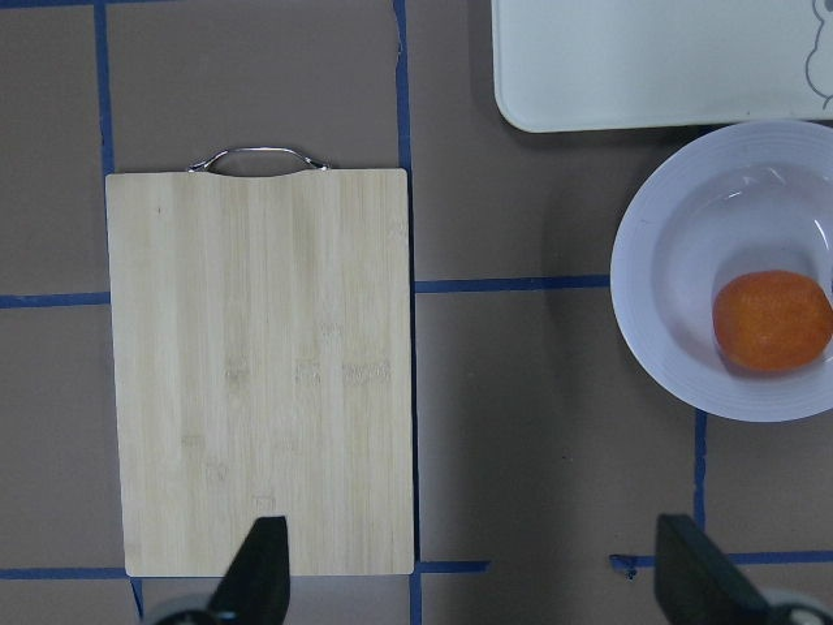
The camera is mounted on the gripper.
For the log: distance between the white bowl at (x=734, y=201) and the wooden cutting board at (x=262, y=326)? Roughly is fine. 15 in.
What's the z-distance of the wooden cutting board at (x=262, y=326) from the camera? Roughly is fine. 19 in.
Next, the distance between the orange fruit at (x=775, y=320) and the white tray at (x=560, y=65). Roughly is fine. 10 in.
